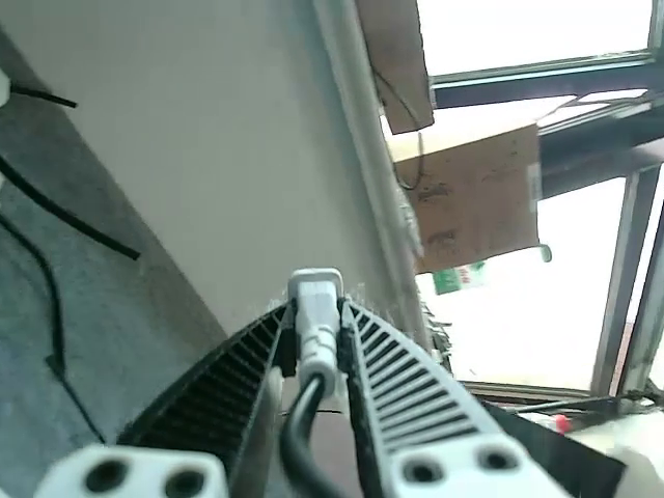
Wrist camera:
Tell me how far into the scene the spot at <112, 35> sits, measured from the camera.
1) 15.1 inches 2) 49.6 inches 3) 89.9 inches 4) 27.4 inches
1
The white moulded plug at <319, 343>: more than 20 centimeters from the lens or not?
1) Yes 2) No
2
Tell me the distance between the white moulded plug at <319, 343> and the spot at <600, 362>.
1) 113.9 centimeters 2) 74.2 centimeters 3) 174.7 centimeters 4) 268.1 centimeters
3
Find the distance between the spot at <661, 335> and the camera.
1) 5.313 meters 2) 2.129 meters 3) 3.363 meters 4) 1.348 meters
4
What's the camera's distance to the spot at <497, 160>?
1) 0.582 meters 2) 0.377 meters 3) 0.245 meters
1
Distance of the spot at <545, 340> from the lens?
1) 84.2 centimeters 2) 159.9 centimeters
2
